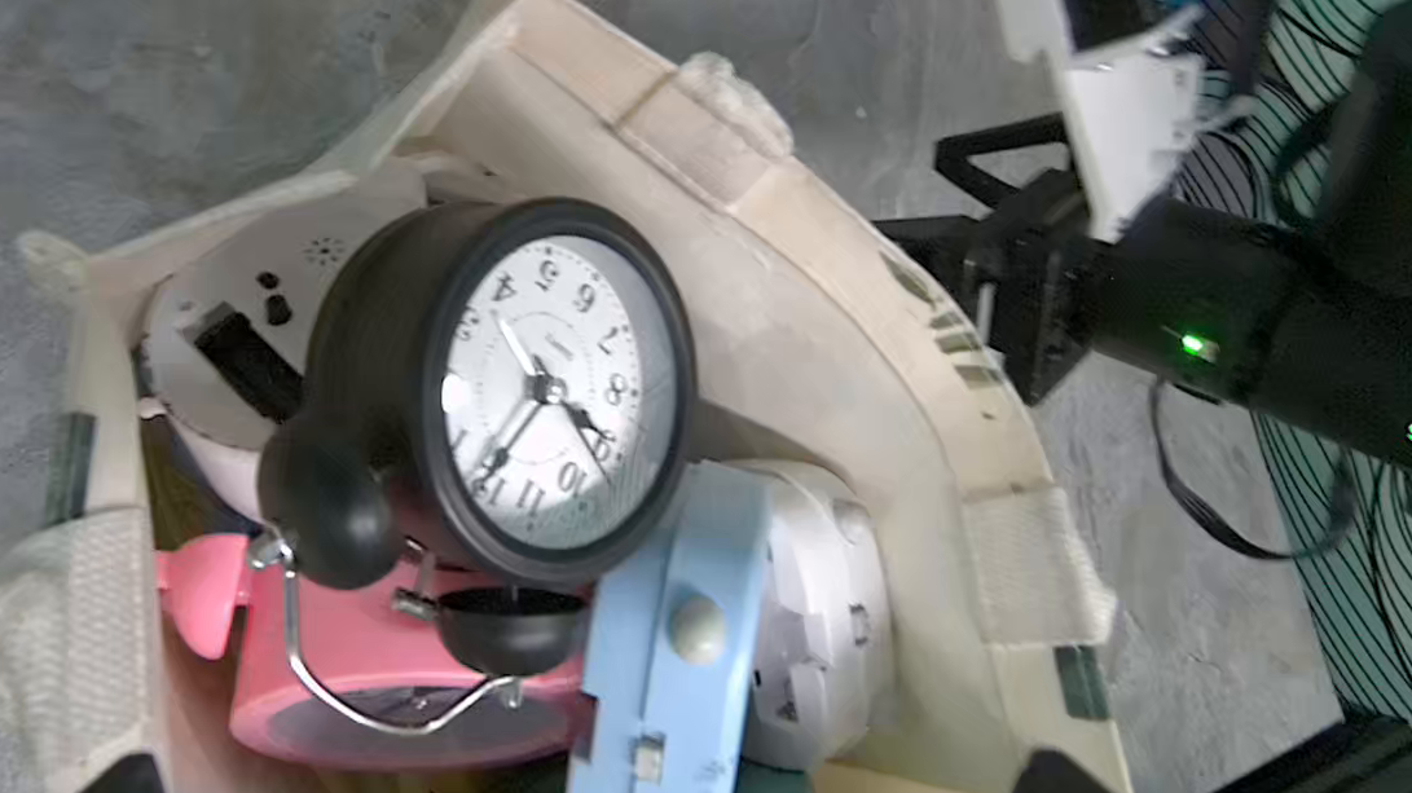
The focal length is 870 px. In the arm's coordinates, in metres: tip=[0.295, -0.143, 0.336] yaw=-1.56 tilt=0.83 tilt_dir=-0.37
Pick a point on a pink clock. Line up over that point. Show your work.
Pink clock: pixel (378, 665)
Where the gripper would land: (384, 654)
Gap right in the picture ~ -0.001 m
Gap up in the picture ~ -0.002 m
Picture right, in the arm's axes = (cos(yaw), sin(yaw)) = (cos(-1.56), sin(-1.56)) = (0.011, -1.000)
Picture up, in the arm's axes = (-sin(yaw), cos(yaw)) = (1.000, 0.011)
Move = gap right * picture right + gap up * picture up = -0.001 * (0.011, -1.000) + (-0.002) * (1.000, 0.011) = (-0.002, 0.001) m
New position = tip + move = (0.295, -0.143) + (-0.002, 0.001) = (0.293, -0.142) m
Distance to move = sqrt((-0.002)**2 + 0.001**2) = 0.002 m
Lined up before moving (within 0.02 m)? 0.002 < 0.02, so yes
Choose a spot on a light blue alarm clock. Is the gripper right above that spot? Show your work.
Light blue alarm clock: pixel (680, 600)
Where the gripper would land: (384, 654)
Gap right in the picture ~ 0.060 m
Gap up in the picture ~ 0.012 m
Picture right, in the arm's axes = (cos(yaw), sin(yaw)) = (cos(-1.56), sin(-1.56)) = (0.011, -1.000)
Picture up, in the arm's axes = (-sin(yaw), cos(yaw)) = (1.000, 0.011)
Move = gap right * picture right + gap up * picture up = 0.060 * (0.011, -1.000) + 0.012 * (1.000, 0.011) = (0.013, -0.060) m
New position = tip + move = (0.295, -0.143) + (0.013, -0.060) = (0.308, -0.203) m
Distance to move = sqrt(0.013**2 + (-0.060)**2) = 0.061 m
Lined up (within 0.02 m)? 0.061 >= 0.02, so no
